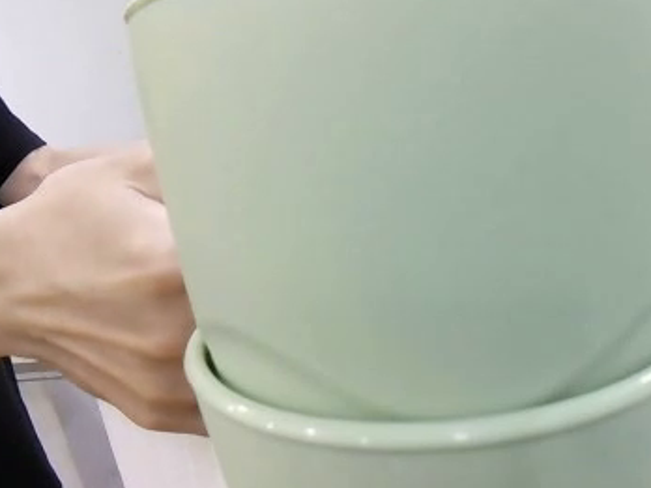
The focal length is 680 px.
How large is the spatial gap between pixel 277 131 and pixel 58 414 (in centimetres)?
209.3

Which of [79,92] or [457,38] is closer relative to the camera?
[457,38]

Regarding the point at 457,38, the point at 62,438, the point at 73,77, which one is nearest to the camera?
the point at 457,38

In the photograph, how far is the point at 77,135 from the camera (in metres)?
2.439

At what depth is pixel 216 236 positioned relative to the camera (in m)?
0.077

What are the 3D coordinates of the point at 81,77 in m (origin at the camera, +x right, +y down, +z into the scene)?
(-0.956, -0.641, 2.475)

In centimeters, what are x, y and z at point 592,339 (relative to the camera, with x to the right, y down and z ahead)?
(2.8, 1.0, 6.8)

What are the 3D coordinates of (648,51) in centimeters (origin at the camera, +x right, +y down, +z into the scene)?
(3.3, -2.1, 6.4)

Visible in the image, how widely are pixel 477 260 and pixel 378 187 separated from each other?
12 mm

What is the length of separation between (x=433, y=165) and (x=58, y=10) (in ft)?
8.579

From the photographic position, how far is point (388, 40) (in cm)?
6.0

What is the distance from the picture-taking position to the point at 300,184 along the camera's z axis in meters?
0.068

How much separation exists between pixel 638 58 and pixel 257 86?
39 millimetres

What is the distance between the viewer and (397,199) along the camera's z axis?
65 mm

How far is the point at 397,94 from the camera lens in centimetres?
6.2

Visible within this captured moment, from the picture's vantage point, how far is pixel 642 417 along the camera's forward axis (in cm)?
7.0

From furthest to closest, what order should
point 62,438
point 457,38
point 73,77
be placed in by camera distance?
point 73,77 > point 62,438 > point 457,38

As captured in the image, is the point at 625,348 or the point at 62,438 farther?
the point at 62,438

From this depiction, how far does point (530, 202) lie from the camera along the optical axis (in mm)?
64

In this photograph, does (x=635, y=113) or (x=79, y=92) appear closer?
(x=635, y=113)

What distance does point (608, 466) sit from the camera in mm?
70

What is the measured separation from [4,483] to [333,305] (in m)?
0.621
